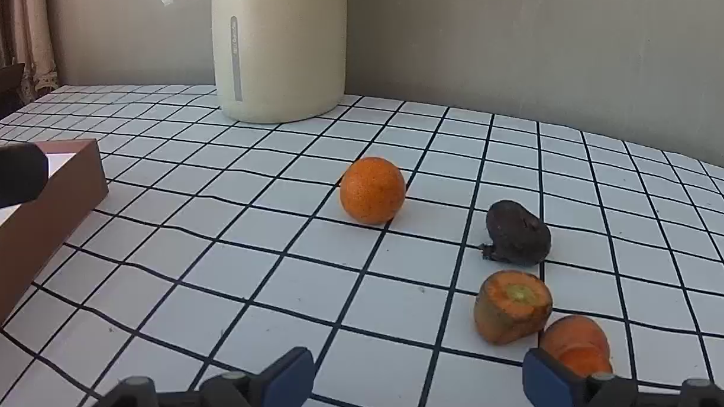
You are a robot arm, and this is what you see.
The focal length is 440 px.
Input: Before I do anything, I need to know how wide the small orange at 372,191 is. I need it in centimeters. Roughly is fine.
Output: 4 centimeters
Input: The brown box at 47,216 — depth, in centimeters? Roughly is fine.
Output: 21 centimeters
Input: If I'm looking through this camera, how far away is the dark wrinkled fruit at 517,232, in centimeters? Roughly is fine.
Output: 23 centimeters
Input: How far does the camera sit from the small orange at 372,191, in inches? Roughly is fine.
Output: 10 inches
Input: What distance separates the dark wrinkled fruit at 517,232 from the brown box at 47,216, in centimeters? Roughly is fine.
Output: 29 centimeters
